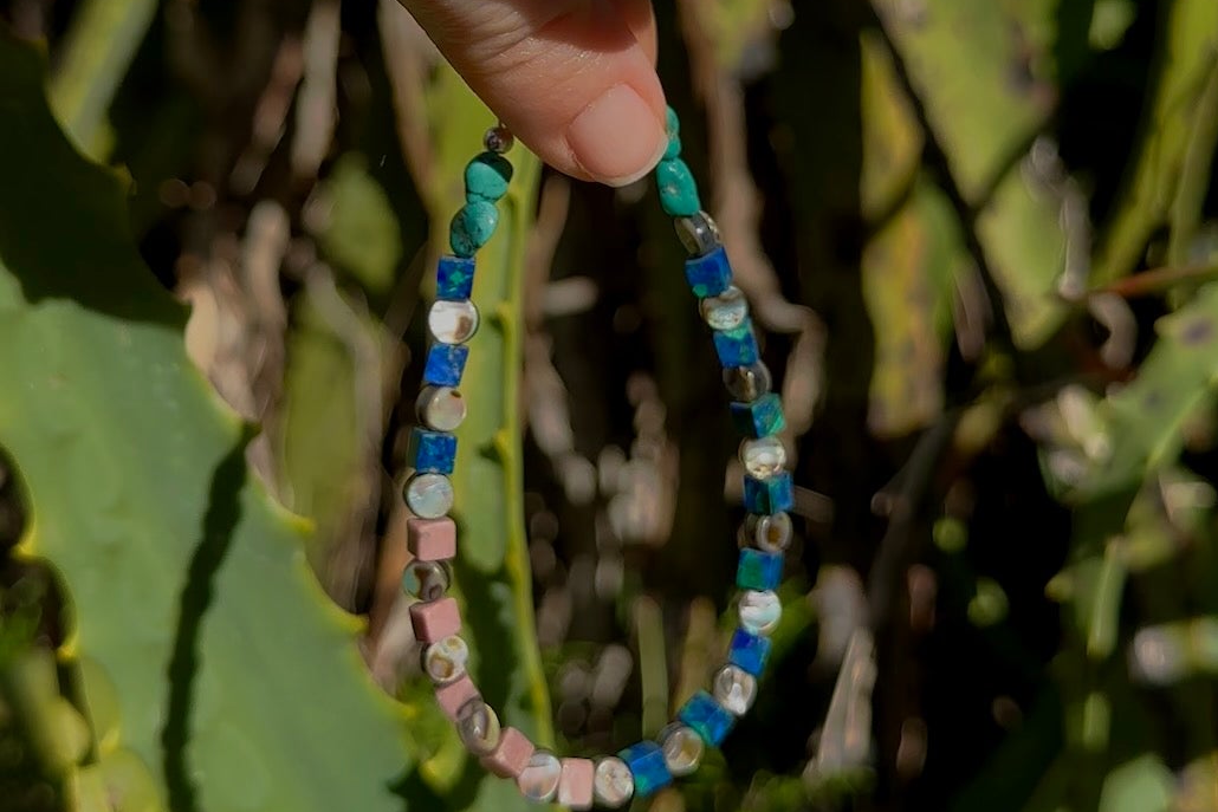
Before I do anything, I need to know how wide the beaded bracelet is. 46 mm
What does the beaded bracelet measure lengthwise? 85 mm
